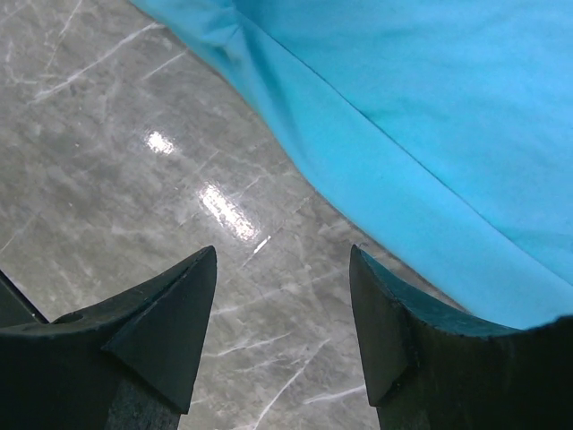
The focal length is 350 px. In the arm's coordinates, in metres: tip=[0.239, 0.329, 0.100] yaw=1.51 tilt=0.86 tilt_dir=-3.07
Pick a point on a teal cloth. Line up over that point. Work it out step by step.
Teal cloth: pixel (423, 112)
Where the gripper would land: (307, 237)
Offset right in the image ≈ 0.073 m
Offset up in the image ≈ 0.080 m
Image right, in the arm's axes = (cos(yaw), sin(yaw)) = (cos(1.51), sin(1.51)) = (0.061, 0.998)
Image up, in the arm's axes = (-sin(yaw), cos(yaw)) = (-0.998, 0.061)
Move = offset right * image right + offset up * image up = 0.073 * (0.061, 0.998) + 0.080 * (-0.998, 0.061) = (-0.075, 0.078) m
Target = tip + move = (0.239, 0.329) + (-0.075, 0.078) = (0.164, 0.407) m
Length of the move = sqrt((-0.075)^2 + 0.078^2) = 0.108 m
Lined up before moving (within 0.02 m)? 0.108 >= 0.02, so no
